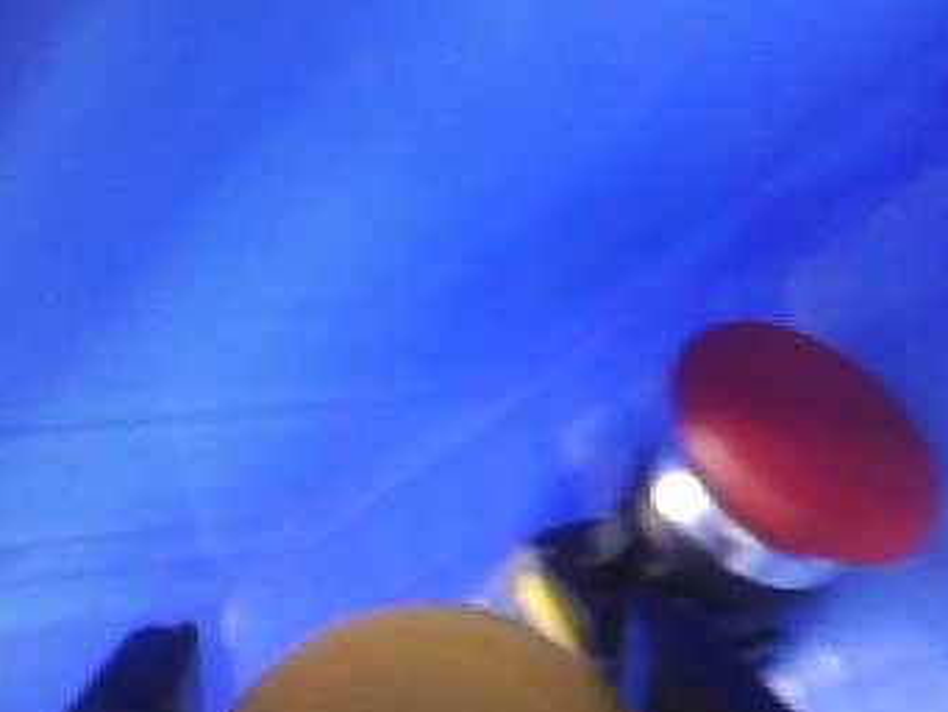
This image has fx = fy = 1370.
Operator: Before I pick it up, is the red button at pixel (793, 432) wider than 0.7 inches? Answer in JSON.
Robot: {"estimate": true}
